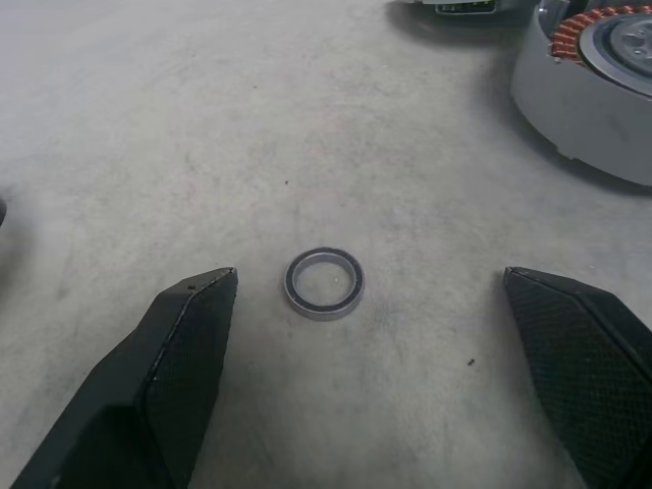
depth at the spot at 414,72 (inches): 6.5
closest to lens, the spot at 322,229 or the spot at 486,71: spot at 322,229
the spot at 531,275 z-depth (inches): 3.5
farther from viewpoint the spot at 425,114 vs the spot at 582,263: spot at 425,114
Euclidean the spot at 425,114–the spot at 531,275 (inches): 3.2
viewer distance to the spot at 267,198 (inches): 4.9
